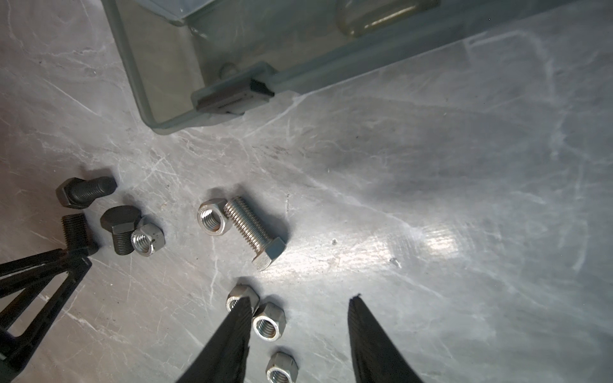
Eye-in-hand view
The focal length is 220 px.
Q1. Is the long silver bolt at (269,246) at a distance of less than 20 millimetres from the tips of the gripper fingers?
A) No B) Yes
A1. A

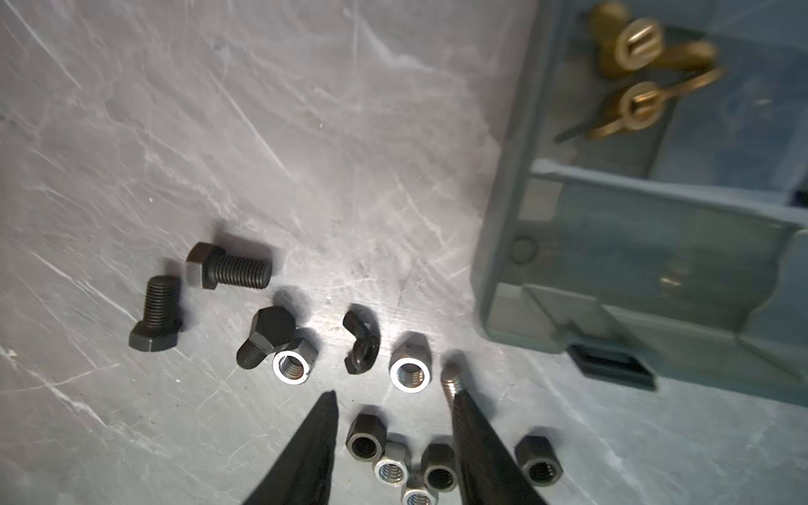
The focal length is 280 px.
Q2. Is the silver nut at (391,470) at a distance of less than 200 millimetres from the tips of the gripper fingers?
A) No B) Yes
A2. B

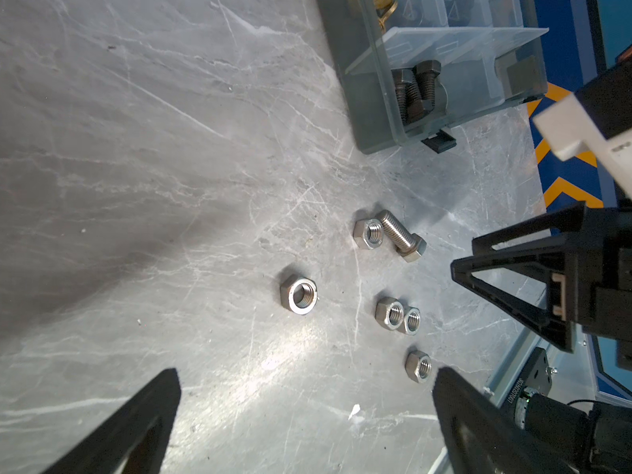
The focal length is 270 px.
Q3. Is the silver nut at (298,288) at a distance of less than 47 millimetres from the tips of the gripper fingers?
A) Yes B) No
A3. B

